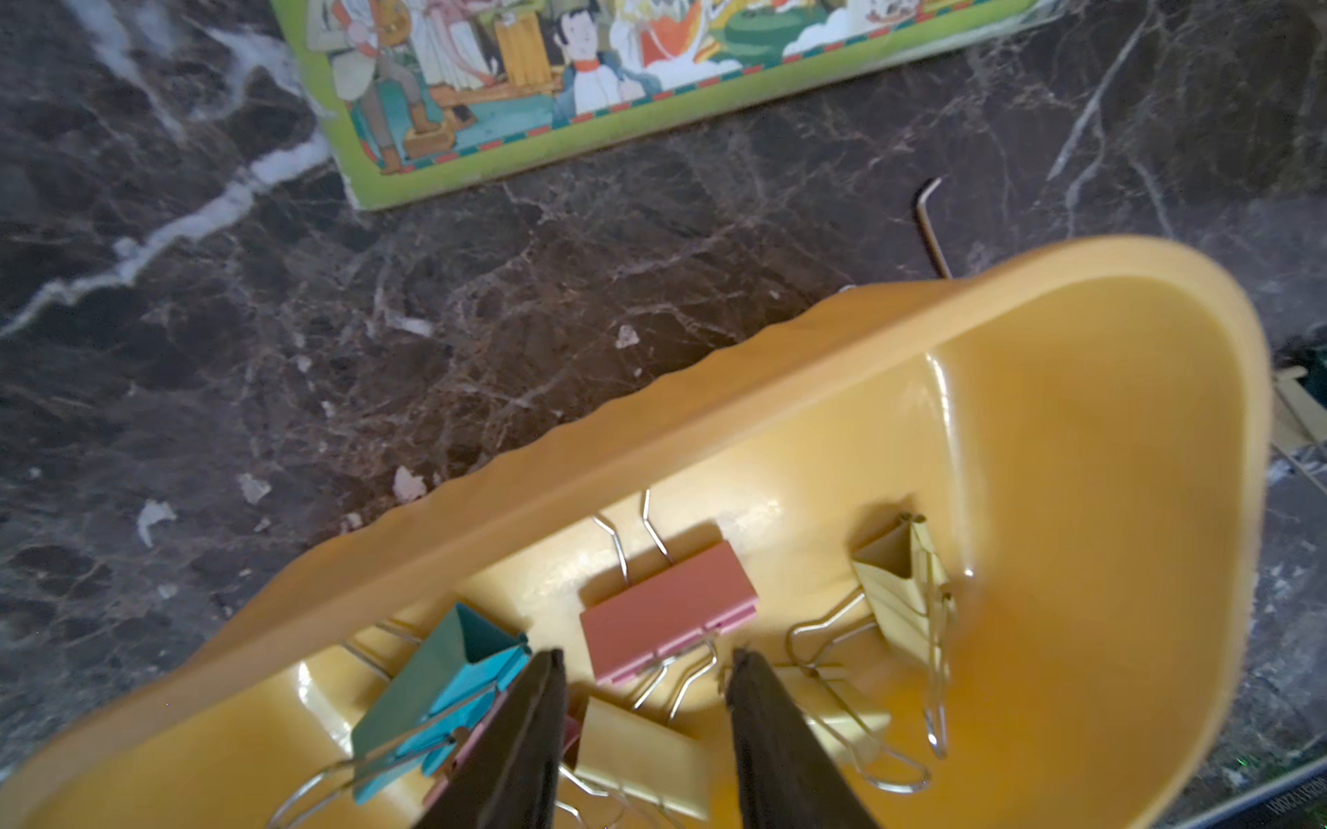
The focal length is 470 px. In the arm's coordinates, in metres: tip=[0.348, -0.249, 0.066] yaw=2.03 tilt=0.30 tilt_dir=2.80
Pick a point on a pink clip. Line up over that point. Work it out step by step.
Pink clip: at (668, 610)
Spot straight below the gripper: (613, 549)
Error right in the picture ≈ 0.015 m
Error up in the picture ≈ -0.015 m
Picture right, in the arm's axes = (cos(yaw), sin(yaw)) = (cos(2.03), sin(2.03)) = (-0.443, 0.896)
Picture up, in the arm's axes = (-sin(yaw), cos(yaw)) = (-0.896, -0.443)
Move = error right * picture right + error up * picture up = 0.015 * (-0.443, 0.896) + (-0.015) * (-0.896, -0.443) = (0.007, 0.020) m
Target = tip + move = (0.348, -0.249) + (0.007, 0.020) = (0.355, -0.229) m
Distance to move = sqrt(0.007^2 + 0.020^2) = 0.021 m
Lined up before the move (within 0.02 m)? 0.021 >= 0.02, so no
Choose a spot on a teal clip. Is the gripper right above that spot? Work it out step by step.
Teal clip: at (438, 682)
Spot straight below the gripper: (613, 549)
Error right in the picture ≈ -0.050 m
Error up in the picture ≈ -0.023 m
Picture right, in the arm's axes = (cos(yaw), sin(yaw)) = (cos(2.03), sin(2.03)) = (-0.443, 0.896)
Picture up, in the arm's axes = (-sin(yaw), cos(yaw)) = (-0.896, -0.443)
Move = error right * picture right + error up * picture up = -0.050 * (-0.443, 0.896) + (-0.023) * (-0.896, -0.443) = (0.043, -0.035) m
Target = tip + move = (0.348, -0.249) + (0.043, -0.035) = (0.391, -0.284) m
Distance to move = sqrt(0.043^2 + (-0.035)^2) = 0.055 m
Lined up (within 0.02 m)? 0.055 >= 0.02, so no
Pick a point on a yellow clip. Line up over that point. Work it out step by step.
Yellow clip: at (639, 747)
Spot straight below the gripper: (613, 549)
Error right in the picture ≈ 0.006 m
Error up in the picture ≈ -0.062 m
Picture right, in the arm's axes = (cos(yaw), sin(yaw)) = (cos(2.03), sin(2.03)) = (-0.443, 0.896)
Picture up, in the arm's axes = (-sin(yaw), cos(yaw)) = (-0.896, -0.443)
Move = error right * picture right + error up * picture up = 0.006 * (-0.443, 0.896) + (-0.062) * (-0.896, -0.443) = (0.053, 0.033) m
Target = tip + move = (0.348, -0.249) + (0.053, 0.033) = (0.401, -0.216) m
Distance to move = sqrt(0.053^2 + 0.033^2) = 0.062 m
Lined up before the move (within 0.02 m)? 0.062 >= 0.02, so no
